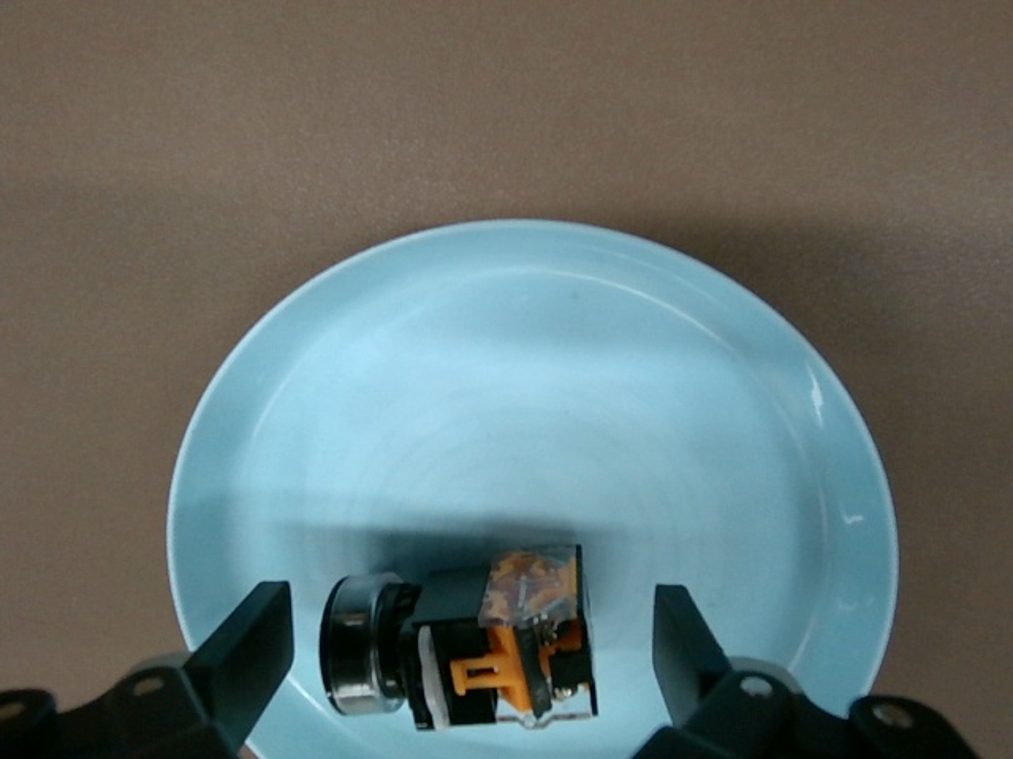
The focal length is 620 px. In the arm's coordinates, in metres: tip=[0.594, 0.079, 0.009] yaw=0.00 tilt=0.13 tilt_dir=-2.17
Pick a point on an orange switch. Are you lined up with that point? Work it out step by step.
Orange switch: pixel (499, 641)
Spot straight below the gripper: (473, 617)
Error right in the image ≈ 0.009 m
Error up in the image ≈ 0.006 m (as if seen from straight overhead; perspective puts the point's pixel below the landing spot)
Image right, in the arm's axes = (cos(yaw), sin(yaw)) = (cos(0.00), sin(0.00)) = (1.000, 0.000)
Image up, in the arm's axes = (-sin(yaw), cos(yaw)) = (0.000, 1.000)
Move = error right * image right + error up * image up = 0.009 * (1.000, 0.000) + 0.006 * (0.000, 1.000) = (0.009, 0.006) m
Target = tip + move = (0.594, 0.079) + (0.009, 0.006) = (0.603, 0.085) m
Length of the move = sqrt(0.009^2 + 0.006^2) = 0.011 m
Lined up (within 0.02 m)? 0.011 < 0.02, so yes
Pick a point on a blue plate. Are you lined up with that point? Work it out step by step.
Blue plate: pixel (523, 381)
Spot straight below the gripper: (473, 617)
Error right in the image ≈ 0.014 m
Error up in the image ≈ 0.063 m
Image right, in the arm's axes = (cos(yaw), sin(yaw)) = (cos(0.00), sin(0.00)) = (1.000, 0.000)
Image up, in the arm's axes = (-sin(yaw), cos(yaw)) = (0.000, 1.000)
Move = error right * image right + error up * image up = 0.014 * (1.000, 0.000) + 0.063 * (0.000, 1.000) = (0.014, 0.063) m
Target = tip + move = (0.594, 0.079) + (0.014, 0.063) = (0.608, 0.142) m
Length of the move = sqrt(0.014^2 + 0.063^2) = 0.065 m
Lined up (within 0.02 m)? 0.065 >= 0.02, so no
